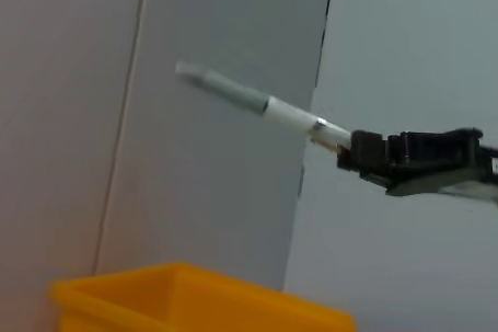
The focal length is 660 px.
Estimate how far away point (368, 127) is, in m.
0.93
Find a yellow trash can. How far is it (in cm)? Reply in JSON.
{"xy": [176, 297], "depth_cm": 60.2}
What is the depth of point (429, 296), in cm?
91.1
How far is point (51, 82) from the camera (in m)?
0.49
